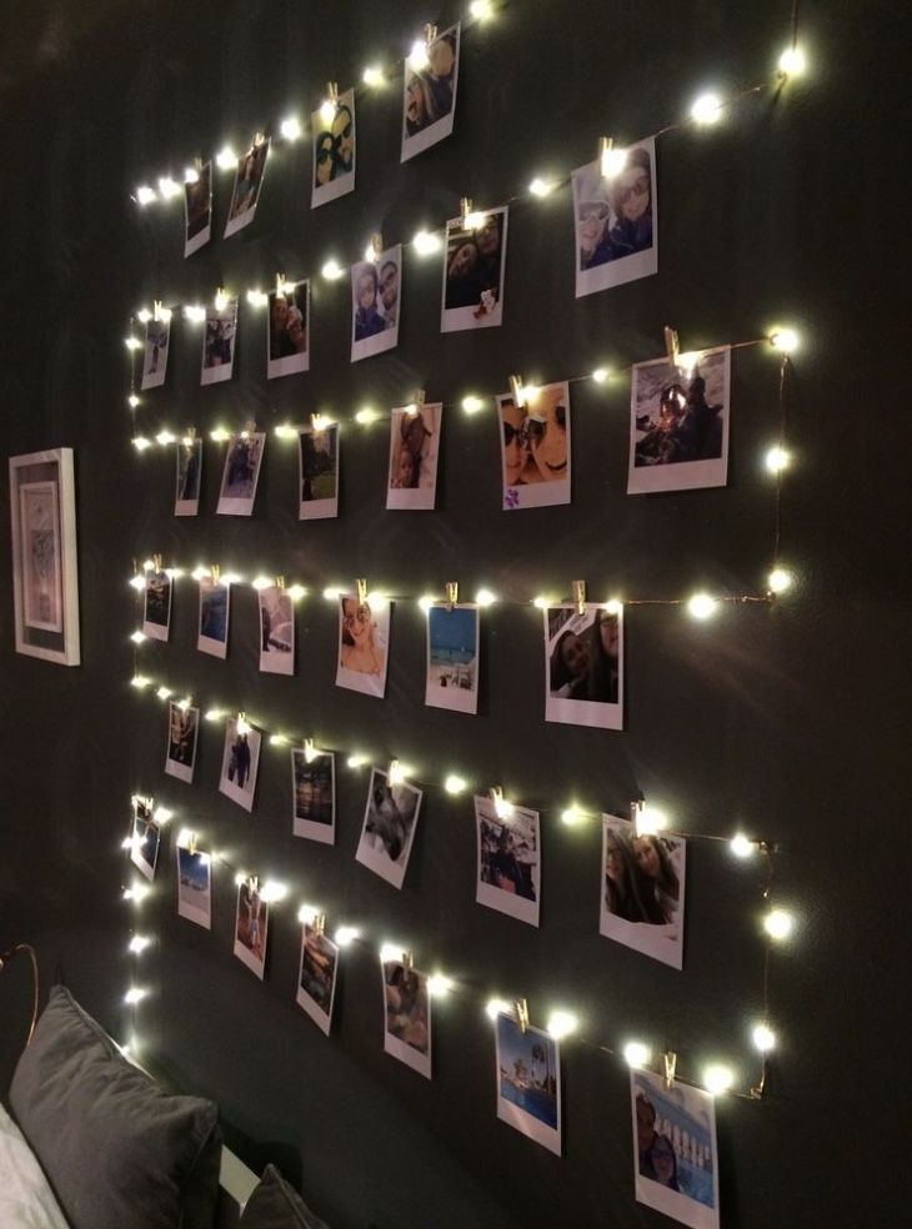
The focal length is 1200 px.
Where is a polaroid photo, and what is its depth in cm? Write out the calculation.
Location: (616, 221)
Edges: (602, 289), (632, 145)
Size in pixels = √((632 − 602)² + (289 − 145)²) = 147 px
Physical size ≈ 11.6 cm
Depth = focal length × physical size ÷ size in pixels = 1200 × 11.6 ÷ 147 = 94.7 cm
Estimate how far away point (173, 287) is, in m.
1.40
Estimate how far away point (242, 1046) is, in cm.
134.0
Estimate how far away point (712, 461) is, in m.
0.91
